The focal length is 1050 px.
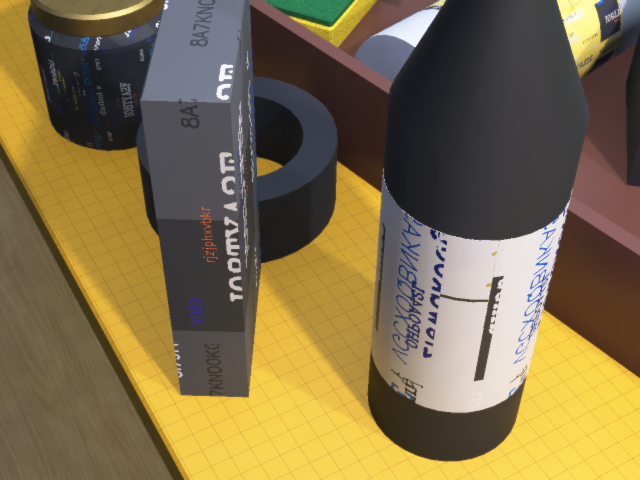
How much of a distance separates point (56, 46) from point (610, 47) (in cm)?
34.6

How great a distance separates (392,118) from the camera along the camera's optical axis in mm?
392

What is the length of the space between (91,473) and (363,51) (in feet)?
3.066

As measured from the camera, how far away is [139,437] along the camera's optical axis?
4.703 ft

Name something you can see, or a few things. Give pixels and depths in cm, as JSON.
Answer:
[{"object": "box", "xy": [206, 188], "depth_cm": 42.8}]

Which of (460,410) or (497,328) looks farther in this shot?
(460,410)

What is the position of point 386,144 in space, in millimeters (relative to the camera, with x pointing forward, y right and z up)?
(409, 26, 37)

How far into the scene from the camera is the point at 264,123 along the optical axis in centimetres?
63.9

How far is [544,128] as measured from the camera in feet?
1.211

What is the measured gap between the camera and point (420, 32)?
1.967ft

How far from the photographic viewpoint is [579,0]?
0.644 metres

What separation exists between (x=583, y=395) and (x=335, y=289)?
0.473 feet

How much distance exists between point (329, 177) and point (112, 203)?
0.444 feet

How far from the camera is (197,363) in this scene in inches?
20.04

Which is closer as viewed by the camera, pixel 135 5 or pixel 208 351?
pixel 208 351

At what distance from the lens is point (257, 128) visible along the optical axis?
2.110ft

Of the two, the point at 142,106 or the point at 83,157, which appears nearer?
the point at 142,106

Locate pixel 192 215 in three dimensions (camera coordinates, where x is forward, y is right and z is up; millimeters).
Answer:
(439, -53, 10)
